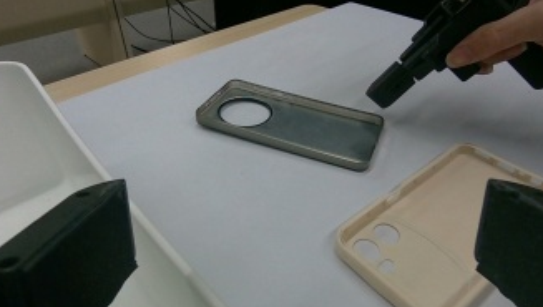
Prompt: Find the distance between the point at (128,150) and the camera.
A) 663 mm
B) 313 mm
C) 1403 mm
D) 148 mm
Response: B

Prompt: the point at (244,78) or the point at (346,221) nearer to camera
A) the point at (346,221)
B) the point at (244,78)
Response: A

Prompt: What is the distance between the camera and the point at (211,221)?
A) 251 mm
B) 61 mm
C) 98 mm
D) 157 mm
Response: A

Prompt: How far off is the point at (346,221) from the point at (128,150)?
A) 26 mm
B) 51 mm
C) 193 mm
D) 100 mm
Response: C

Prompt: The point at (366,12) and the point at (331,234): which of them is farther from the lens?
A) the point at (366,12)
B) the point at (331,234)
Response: A

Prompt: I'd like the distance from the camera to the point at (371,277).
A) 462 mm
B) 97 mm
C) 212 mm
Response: C

